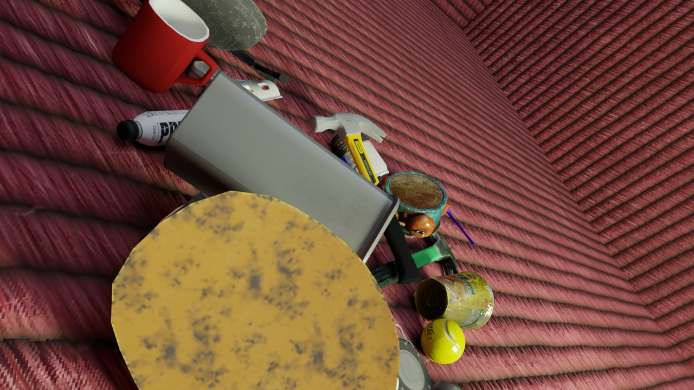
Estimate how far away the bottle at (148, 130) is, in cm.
60.6
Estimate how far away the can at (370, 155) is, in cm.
92.3
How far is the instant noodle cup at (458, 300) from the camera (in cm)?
82.4
